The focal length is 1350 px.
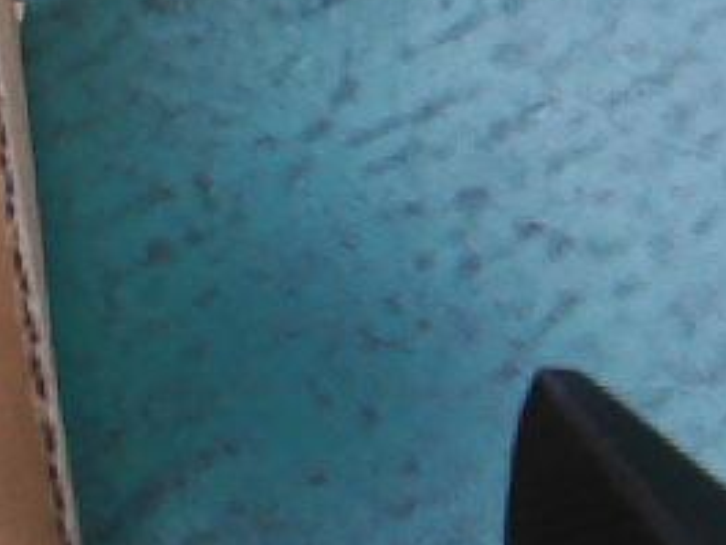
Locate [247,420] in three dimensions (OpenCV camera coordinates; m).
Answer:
(-0.017, 0.022, 0.206)

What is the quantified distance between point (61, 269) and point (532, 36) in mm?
79

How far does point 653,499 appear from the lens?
0.101m

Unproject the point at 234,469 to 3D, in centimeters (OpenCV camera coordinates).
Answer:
(-1.9, 2.9, 20.6)

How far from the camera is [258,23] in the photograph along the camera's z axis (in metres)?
0.203

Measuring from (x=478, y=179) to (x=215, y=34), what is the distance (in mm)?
45

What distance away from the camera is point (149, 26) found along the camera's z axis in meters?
0.202

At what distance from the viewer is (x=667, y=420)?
0.210m

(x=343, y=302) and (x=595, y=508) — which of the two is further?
(x=343, y=302)

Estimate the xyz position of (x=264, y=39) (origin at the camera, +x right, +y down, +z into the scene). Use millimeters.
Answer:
(-15, -35, 203)

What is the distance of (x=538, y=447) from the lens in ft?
0.382

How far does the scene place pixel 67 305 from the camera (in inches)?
7.99

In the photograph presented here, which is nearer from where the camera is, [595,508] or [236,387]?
[595,508]

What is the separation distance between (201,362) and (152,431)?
13 millimetres

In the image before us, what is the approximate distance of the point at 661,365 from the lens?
8.25 inches

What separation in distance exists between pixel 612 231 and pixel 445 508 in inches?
1.87

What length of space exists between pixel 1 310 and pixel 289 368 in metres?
0.044

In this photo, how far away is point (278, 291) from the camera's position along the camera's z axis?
20.5cm

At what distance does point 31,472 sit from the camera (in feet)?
0.670

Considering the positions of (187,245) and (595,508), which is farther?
(187,245)

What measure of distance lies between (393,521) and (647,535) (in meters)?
0.113
